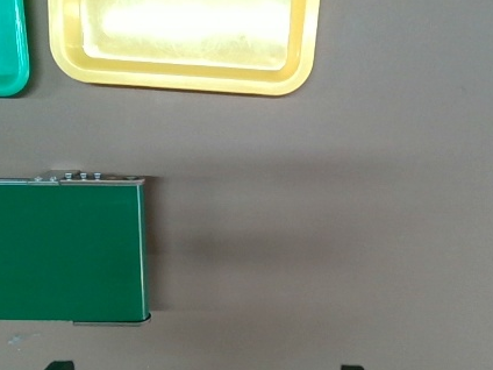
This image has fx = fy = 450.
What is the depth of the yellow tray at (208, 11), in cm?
44.2
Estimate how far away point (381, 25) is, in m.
0.47
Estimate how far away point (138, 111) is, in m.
0.49
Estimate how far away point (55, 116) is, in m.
0.49
